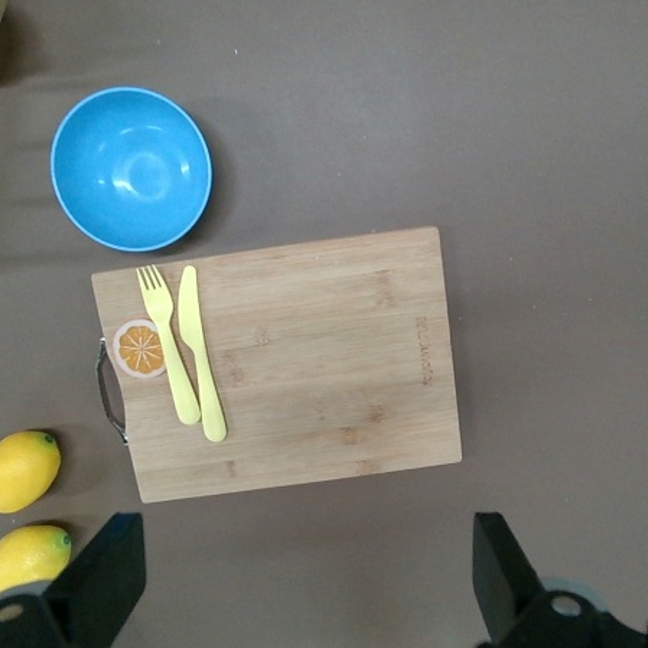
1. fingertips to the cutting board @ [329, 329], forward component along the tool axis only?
Approx. 37.3 centimeters.
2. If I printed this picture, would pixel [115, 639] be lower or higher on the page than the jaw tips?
Lower.
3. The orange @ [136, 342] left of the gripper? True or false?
True.
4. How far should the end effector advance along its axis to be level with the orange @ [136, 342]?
Approx. 36.7 centimeters.
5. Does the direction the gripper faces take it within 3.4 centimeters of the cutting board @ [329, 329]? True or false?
True.
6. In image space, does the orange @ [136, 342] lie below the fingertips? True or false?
False.
